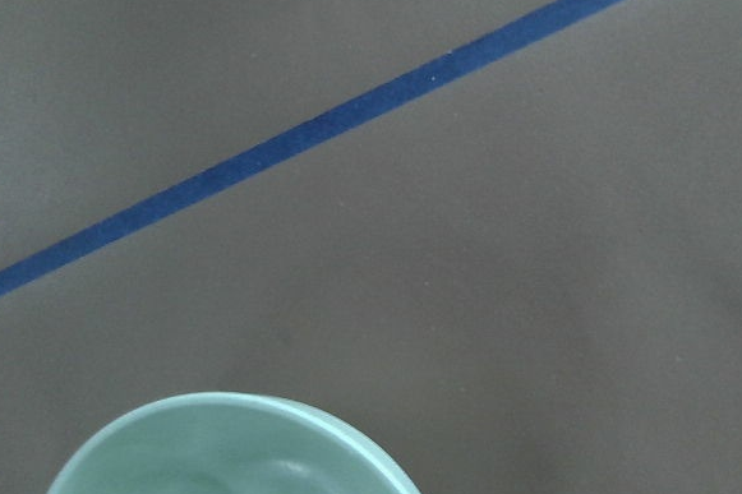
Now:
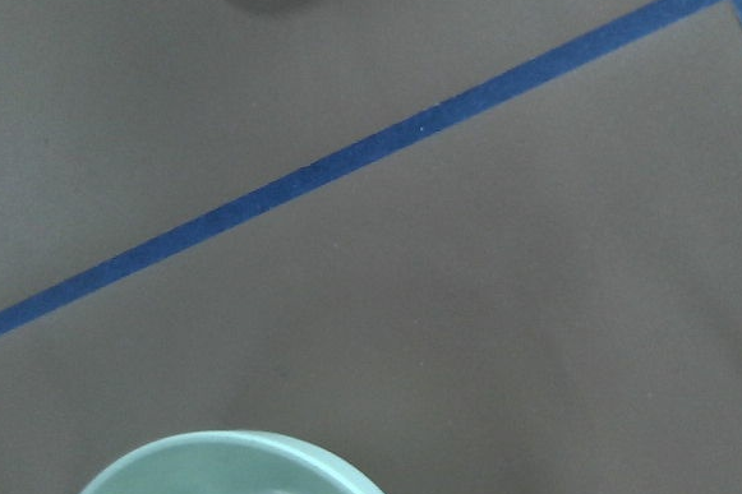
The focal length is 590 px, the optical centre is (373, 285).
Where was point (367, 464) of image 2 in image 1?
[374, 434]
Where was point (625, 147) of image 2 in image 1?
[651, 95]
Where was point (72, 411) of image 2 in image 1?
[62, 382]
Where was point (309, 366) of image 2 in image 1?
[313, 332]
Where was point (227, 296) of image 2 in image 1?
[227, 259]
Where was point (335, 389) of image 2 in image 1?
[341, 356]
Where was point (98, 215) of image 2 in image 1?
[90, 174]
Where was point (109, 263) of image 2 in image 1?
[101, 225]
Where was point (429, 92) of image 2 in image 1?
[442, 39]
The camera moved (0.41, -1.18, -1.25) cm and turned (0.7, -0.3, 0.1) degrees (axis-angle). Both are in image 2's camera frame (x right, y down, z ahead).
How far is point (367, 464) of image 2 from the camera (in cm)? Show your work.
In image 1: (374, 434)
Lens distortion: small
Without the rotation = (374, 434) rotated by (-0.7, 0.3, -0.1) degrees = (377, 442)
Shift in y = 442 − 464 = -22 px
Pixels from centre = 442 − 285 = 157 px
Depth = (focal length × move down − pixels from centre × move ahead) ÷ shift = (590 × (-1.18) − 157 × (-1.25)) ÷ (-22) = (-696.2 − (-196.25)) ÷ (-22) = -499.95 ÷ (-22) = 22.7 cm
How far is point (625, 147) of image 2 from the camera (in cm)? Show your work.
In image 1: (651, 95)
Lens distortion: small
Without the rotation = (651, 95) rotated by (-0.7, 0.3, -0.1) degrees = (653, 102)
Shift in y = 102 − 147 = -45 px
Pixels from centre = 102 − 285 = -183 px
Depth = (focal length × move down − pixels from centre × move ahead) ÷ shift = (590 × (-1.18) − (-183) × (-1.25)) ÷ (-45) = (-696.2 − 228.75) ÷ (-45) = -924.95 ÷ (-45) = 20.6 cm
